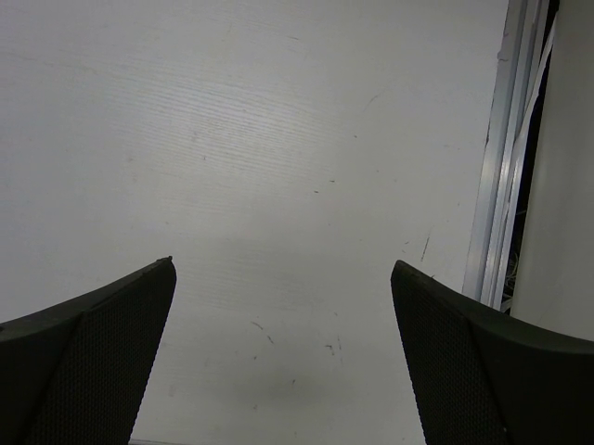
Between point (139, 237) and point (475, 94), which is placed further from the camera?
point (475, 94)

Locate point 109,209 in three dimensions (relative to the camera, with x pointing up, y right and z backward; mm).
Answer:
(19, -200, -384)

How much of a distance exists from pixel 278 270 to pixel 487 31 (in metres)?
0.37

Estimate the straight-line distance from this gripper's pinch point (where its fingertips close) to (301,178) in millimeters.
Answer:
266

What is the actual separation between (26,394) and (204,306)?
1.101ft

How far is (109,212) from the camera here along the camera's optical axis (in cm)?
38.4

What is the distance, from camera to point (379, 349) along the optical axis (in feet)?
1.37

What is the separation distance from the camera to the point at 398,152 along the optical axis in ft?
1.37

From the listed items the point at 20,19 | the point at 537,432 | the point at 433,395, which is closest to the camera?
the point at 537,432

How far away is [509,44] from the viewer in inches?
16.96

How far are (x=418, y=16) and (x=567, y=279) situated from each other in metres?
0.34

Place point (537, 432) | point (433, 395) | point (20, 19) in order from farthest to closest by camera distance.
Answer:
point (20, 19) > point (433, 395) > point (537, 432)

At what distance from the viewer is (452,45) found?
0.42 meters

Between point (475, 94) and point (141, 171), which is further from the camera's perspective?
point (475, 94)

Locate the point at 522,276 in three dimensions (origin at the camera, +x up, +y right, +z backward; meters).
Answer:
(-0.063, 0.291, -0.464)

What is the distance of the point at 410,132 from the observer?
0.42 metres

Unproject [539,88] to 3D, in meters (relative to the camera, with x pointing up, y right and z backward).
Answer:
(0.174, 0.302, -0.448)

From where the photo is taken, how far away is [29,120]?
1.228 feet

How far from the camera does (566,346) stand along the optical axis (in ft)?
0.21

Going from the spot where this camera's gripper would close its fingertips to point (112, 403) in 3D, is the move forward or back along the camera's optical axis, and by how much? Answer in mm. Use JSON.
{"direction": "back", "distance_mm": 49}

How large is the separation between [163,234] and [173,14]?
237 millimetres

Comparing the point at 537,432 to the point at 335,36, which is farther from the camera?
the point at 335,36

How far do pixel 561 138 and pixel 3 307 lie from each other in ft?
2.14

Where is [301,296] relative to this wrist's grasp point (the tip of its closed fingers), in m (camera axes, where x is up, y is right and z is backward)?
(-0.060, 0.011, -0.258)

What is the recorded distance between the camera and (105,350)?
9.6cm

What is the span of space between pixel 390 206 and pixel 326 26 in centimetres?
21.5

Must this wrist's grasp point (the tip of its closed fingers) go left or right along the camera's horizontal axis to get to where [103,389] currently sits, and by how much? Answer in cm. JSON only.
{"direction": "left", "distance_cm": 4.5}
